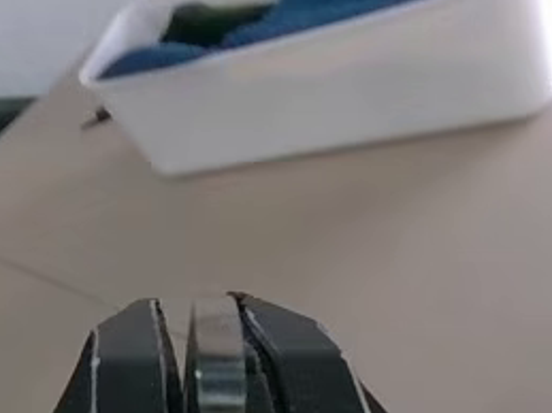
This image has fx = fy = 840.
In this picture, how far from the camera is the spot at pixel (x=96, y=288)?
0.503 metres

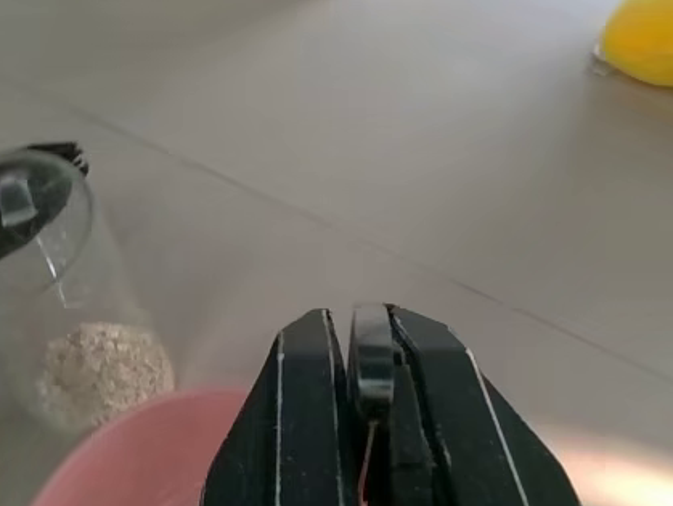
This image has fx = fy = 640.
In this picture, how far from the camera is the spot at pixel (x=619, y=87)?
0.362 metres

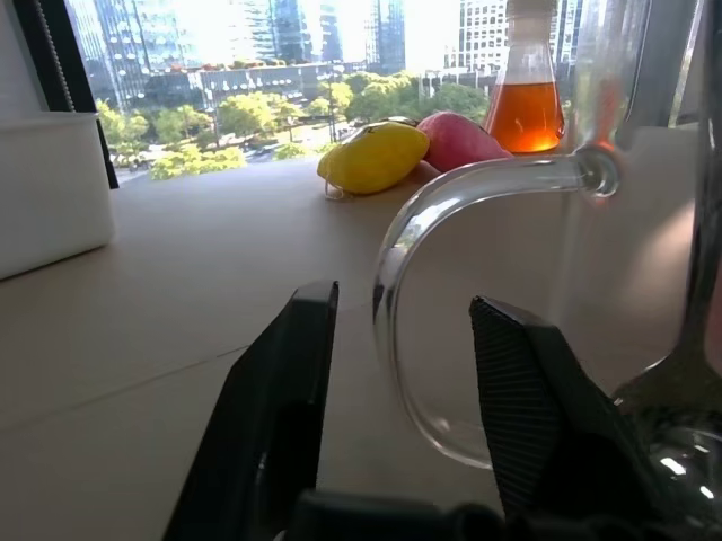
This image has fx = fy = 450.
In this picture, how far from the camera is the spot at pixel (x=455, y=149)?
0.396 metres

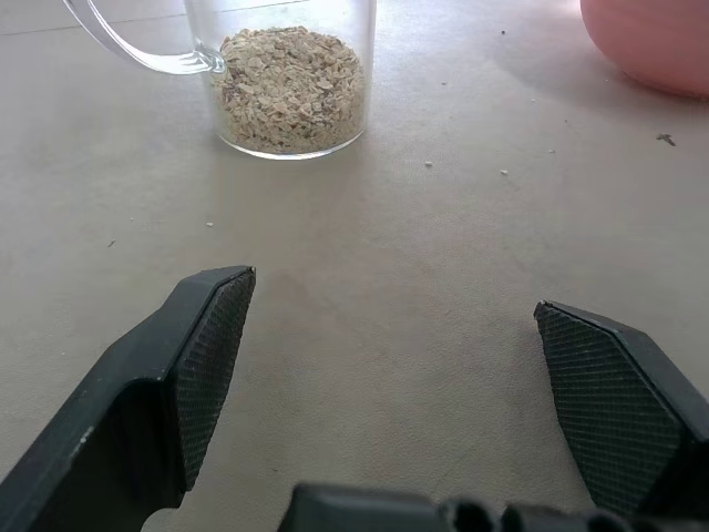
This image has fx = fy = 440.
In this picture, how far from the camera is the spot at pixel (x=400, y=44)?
0.227 metres

